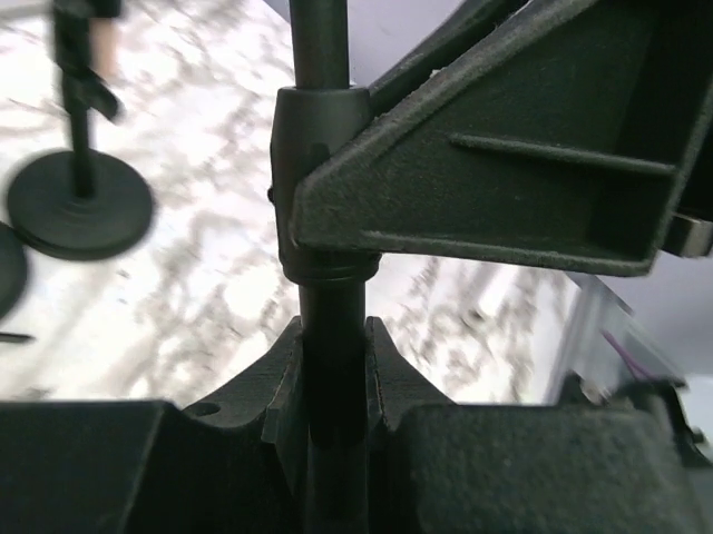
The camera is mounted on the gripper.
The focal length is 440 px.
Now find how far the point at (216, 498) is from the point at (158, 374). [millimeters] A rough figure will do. Approximately 344 millimeters
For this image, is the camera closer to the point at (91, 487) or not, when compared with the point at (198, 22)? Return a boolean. True
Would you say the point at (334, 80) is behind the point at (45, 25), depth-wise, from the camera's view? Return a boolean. False
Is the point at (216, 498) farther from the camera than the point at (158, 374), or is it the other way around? The point at (158, 374)
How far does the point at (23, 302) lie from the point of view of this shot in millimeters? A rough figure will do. Approximately 327 millimeters
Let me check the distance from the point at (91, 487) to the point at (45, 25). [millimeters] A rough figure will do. Approximately 605 millimeters
